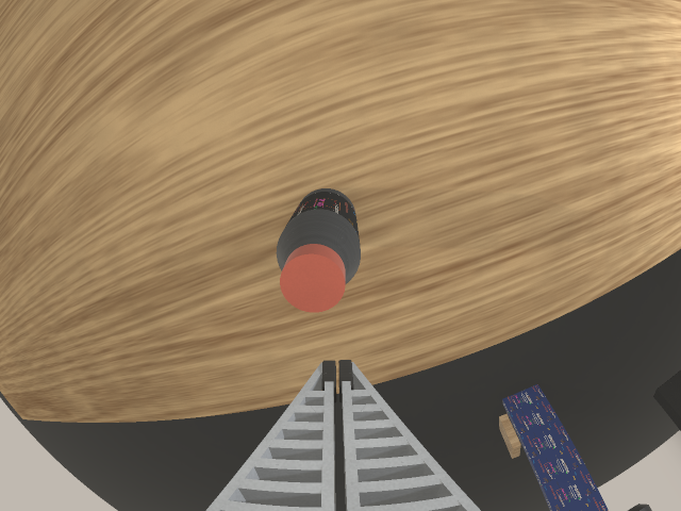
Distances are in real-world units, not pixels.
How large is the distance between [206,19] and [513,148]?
0.270m

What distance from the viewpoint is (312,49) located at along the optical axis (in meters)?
0.199

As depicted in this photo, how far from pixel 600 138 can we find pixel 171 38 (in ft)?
1.283

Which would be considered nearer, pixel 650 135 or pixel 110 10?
pixel 110 10

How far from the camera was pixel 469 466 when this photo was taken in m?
1.683

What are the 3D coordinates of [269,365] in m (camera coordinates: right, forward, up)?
(-0.073, 0.308, -0.114)

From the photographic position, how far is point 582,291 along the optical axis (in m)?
0.273

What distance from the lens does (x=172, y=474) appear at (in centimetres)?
183.7

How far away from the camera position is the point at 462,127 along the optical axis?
0.718ft

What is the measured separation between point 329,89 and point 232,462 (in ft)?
7.181

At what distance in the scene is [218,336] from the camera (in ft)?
0.970

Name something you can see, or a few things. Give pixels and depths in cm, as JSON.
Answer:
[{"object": "bottle", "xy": [318, 250], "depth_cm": 14.1}]

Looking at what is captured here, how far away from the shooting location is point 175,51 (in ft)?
0.640

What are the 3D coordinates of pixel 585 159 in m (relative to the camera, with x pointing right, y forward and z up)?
(0.227, 0.221, 0.089)

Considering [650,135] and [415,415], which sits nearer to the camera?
[650,135]

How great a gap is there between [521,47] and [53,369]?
2.415ft

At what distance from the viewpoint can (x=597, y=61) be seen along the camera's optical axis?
18.4cm

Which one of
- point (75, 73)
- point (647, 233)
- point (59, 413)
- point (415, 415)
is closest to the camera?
point (75, 73)
